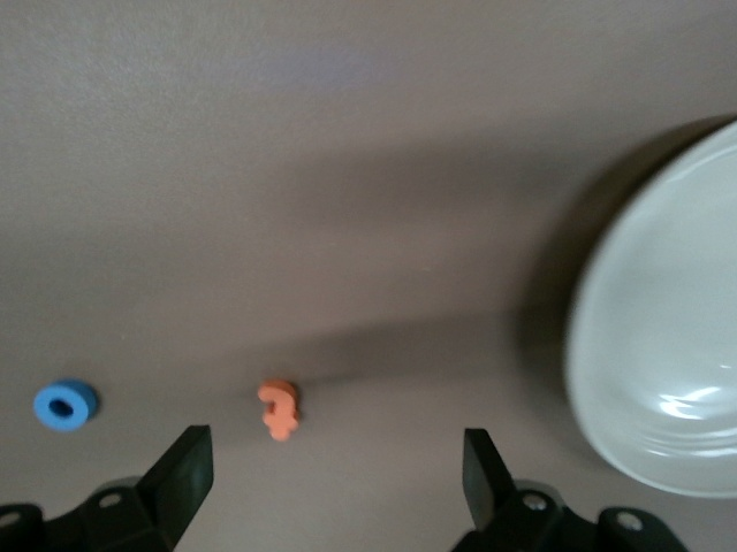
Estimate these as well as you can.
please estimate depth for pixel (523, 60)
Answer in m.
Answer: 0.179 meters.
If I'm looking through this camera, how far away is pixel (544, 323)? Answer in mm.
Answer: 218 millimeters.
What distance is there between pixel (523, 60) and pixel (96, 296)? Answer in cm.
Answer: 21.2 centimeters.
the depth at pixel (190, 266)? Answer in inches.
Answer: 7.9 inches.
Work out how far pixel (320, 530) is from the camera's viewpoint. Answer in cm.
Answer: 25.7 centimeters.
